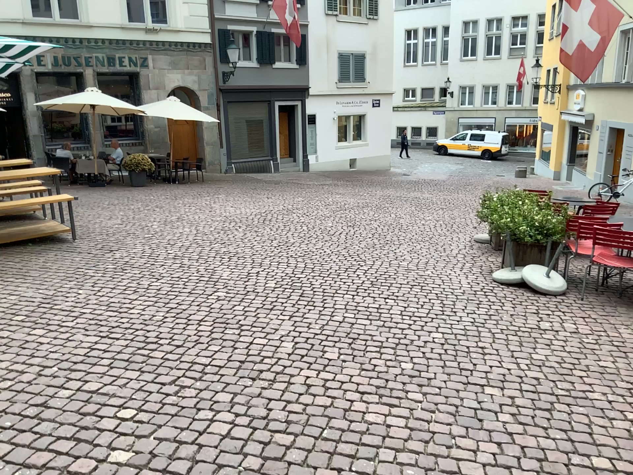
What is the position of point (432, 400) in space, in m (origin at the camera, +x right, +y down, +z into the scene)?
(0.73, 0.97, 3.14)

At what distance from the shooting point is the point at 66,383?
3.20m

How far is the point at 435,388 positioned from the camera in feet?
10.9

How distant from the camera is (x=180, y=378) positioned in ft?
10.9

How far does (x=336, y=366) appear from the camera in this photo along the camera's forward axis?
3.63m

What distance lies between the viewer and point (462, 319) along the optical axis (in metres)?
4.71

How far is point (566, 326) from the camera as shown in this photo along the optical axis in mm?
4590

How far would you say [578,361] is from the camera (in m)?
3.85

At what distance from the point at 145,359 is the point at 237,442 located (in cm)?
126

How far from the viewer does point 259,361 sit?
3.66m

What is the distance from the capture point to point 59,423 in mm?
2744

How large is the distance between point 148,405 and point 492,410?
6.45 feet

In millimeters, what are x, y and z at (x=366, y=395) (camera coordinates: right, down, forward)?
(332, 958, 3191)

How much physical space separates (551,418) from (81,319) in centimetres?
359

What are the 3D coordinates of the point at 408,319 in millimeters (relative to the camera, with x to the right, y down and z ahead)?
(862, 724, 4684)

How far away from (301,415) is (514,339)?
7.08 feet
